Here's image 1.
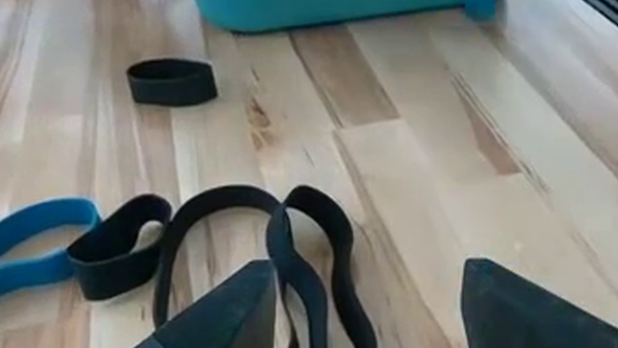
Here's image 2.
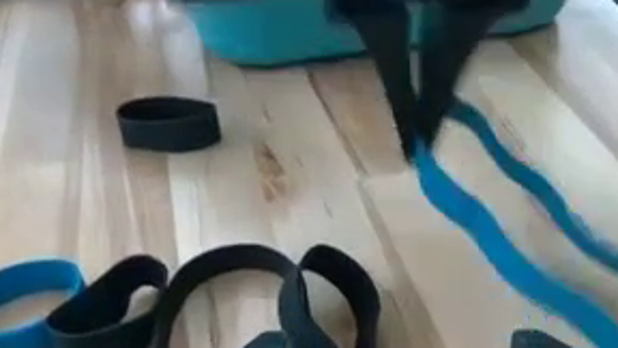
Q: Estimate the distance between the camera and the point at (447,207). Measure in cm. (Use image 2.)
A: roughly 31.9 centimeters
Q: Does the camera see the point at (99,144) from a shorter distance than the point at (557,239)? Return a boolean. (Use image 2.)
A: false
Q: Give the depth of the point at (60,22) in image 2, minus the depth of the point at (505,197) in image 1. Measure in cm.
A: 21.8 centimeters
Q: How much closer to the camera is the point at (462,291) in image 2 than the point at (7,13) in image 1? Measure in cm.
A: 19.7 centimeters
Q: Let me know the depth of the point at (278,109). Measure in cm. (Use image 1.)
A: roughly 36.4 centimeters
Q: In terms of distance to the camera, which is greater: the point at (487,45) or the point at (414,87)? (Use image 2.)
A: the point at (487,45)
